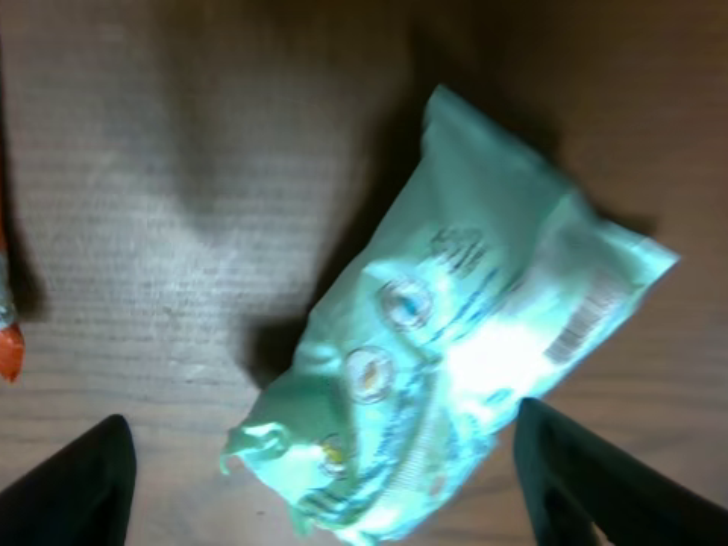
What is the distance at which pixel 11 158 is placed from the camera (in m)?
0.11

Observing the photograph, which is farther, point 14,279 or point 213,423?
point 213,423

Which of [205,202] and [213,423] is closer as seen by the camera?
[205,202]

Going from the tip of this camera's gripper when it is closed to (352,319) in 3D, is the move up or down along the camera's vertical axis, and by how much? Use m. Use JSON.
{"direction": "up", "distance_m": 0.024}

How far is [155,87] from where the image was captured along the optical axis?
11.0 cm

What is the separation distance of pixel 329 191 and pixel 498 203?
4.3cm

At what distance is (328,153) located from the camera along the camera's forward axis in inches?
4.88

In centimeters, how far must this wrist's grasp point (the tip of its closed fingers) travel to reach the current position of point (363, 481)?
2.4

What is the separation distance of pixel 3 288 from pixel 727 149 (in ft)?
0.63

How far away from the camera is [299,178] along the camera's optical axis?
4.95 inches

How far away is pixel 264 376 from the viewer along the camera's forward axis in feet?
0.51

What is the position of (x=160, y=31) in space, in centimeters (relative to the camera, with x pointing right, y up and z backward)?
(-4.5, 5.4, -10.5)

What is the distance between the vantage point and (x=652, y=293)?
161 mm

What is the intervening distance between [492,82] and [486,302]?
0.06 metres

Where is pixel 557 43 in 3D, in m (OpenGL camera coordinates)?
(0.045, 0.054, -0.120)

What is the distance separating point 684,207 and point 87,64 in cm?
16.1

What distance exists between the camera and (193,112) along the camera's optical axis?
0.11 meters

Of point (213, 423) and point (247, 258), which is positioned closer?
point (247, 258)

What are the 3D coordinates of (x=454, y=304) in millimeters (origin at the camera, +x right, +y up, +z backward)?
(19, -7, -108)

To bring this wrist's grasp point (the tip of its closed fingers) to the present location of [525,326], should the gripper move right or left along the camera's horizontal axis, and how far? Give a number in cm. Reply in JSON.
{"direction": "right", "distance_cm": 4.4}

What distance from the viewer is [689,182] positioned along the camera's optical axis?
0.14 metres

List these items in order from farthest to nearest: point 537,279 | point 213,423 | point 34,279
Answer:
1. point 213,423
2. point 34,279
3. point 537,279

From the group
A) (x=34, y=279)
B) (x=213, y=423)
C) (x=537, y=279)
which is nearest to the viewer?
(x=537, y=279)

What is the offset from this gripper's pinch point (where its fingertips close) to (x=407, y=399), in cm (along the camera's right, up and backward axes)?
(2.0, 0.6, -1.6)

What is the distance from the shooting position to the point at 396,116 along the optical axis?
0.12 m
